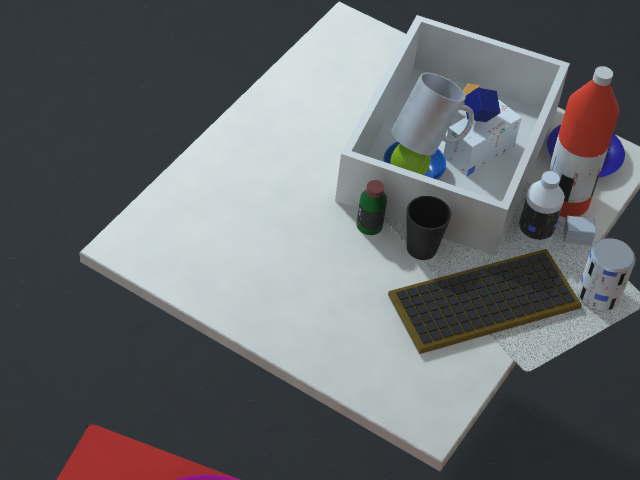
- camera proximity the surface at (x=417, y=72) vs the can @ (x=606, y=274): can @ (x=606, y=274)
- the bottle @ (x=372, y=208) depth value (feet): 8.2
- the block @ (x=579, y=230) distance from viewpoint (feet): 8.4
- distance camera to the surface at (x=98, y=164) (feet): 12.6
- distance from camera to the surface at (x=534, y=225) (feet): 8.3
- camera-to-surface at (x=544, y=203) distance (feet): 8.2
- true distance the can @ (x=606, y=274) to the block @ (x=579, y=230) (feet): 0.5
